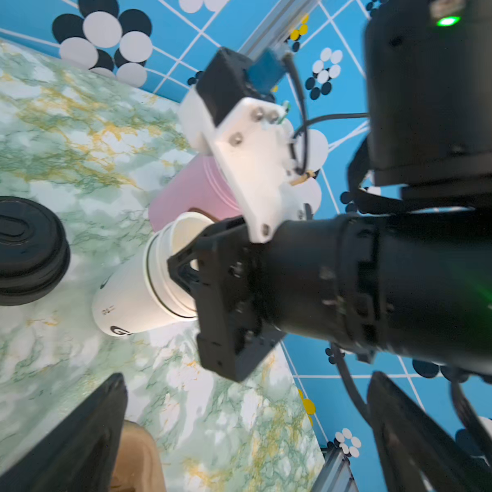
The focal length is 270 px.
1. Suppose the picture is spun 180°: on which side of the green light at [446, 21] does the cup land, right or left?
right
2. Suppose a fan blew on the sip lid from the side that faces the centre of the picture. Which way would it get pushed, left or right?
left
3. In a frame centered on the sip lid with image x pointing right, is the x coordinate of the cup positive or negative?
positive
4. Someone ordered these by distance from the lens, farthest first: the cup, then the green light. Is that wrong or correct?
correct
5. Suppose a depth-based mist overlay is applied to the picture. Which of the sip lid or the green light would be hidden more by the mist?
the sip lid
